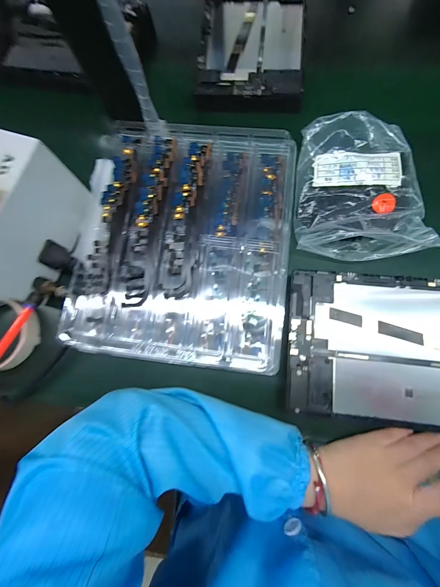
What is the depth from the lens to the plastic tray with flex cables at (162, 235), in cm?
28.3
